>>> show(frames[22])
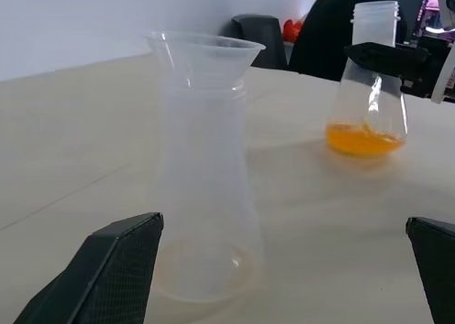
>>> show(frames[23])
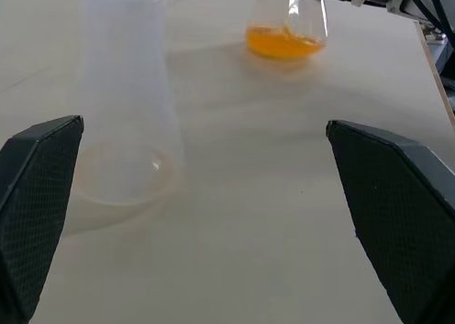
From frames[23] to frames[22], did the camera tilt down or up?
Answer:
up
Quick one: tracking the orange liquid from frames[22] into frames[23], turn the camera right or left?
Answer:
left
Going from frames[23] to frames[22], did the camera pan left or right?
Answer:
left
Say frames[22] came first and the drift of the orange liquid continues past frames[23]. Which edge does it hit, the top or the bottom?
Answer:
the top
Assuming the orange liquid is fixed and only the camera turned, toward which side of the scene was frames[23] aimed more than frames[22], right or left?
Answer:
right
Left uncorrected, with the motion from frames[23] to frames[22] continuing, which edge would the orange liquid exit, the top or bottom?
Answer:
bottom
